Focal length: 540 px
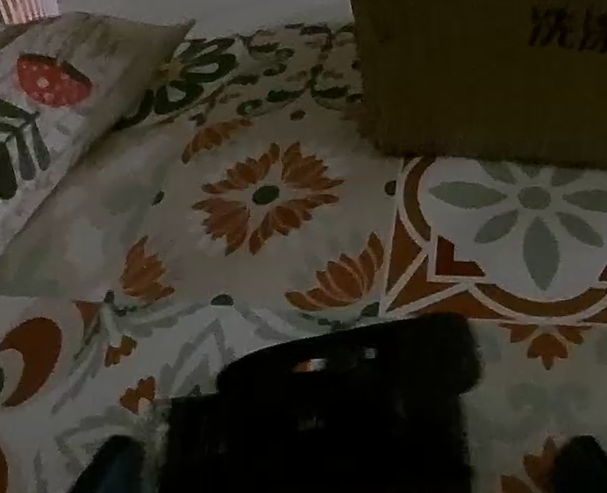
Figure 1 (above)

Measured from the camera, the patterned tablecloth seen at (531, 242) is 6.0 in away.
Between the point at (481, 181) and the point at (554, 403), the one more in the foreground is the point at (554, 403).
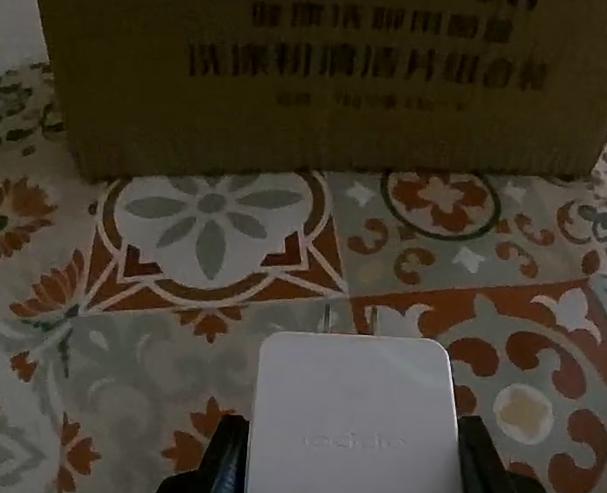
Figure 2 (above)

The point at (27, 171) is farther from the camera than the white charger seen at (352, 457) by 4.8 in.
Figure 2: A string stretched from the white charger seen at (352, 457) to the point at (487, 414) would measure 2.7 in.
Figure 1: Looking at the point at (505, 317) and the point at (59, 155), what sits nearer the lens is the point at (505, 317).
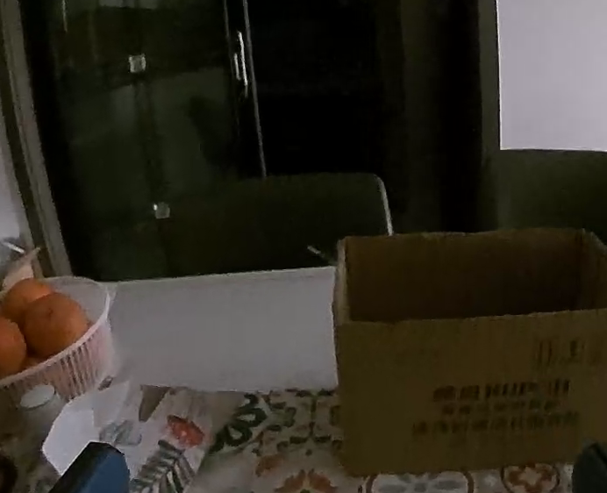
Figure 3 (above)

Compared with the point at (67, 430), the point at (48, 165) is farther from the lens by 55.1 in.
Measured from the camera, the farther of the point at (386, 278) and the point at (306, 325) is the point at (306, 325).
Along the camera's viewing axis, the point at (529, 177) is 36.4 in out.
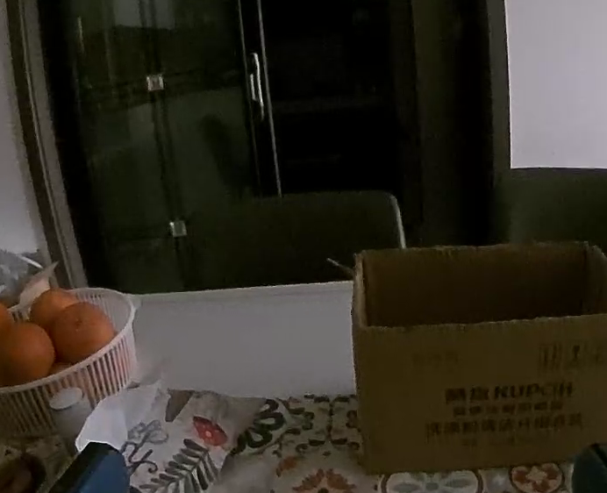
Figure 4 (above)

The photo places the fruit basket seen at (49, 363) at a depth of 20.6 in.
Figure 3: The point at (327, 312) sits 26.4 in from the camera.
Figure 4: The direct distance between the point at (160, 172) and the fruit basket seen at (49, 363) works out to 52.5 in.
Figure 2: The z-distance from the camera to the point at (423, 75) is 7.3 in.
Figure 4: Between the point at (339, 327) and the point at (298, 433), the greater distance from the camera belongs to the point at (339, 327).
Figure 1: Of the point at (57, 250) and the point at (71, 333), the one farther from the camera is the point at (57, 250).
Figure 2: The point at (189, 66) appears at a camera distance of 7.0 in.
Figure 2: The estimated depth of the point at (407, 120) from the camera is 7.9 in.
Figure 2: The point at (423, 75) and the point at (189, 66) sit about 3.2 in from each other.
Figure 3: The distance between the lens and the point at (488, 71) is 56.1 in.
